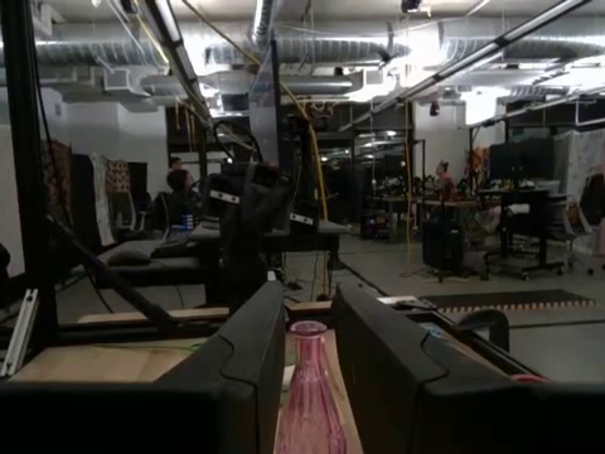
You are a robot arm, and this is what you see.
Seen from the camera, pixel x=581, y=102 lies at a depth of 511 centimetres.
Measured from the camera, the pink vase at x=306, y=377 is 36 centimetres away.
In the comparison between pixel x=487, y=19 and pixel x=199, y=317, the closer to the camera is pixel x=199, y=317.
